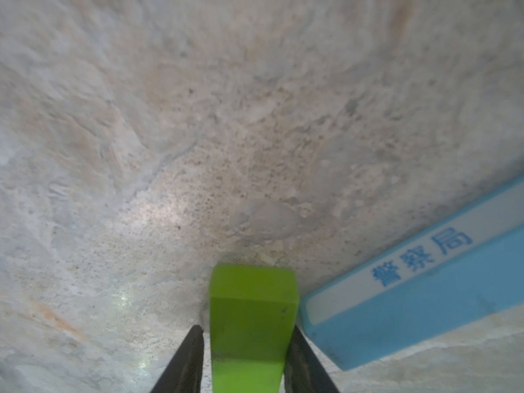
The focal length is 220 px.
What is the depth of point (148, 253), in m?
0.09
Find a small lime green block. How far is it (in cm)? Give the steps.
Location: (253, 293)
Edge pixels: (210, 328), (293, 328)
Apparent size = 293 − 210 = 83 px
Real size ≈ 2.9 cm
Distance = focal length × real size ÷ apparent size = 220 × 2.9 ÷ 83 = 7.7 cm
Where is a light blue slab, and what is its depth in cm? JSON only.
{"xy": [485, 261], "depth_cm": 6.0}
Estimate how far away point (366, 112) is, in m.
0.06
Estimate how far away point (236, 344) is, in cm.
8.0
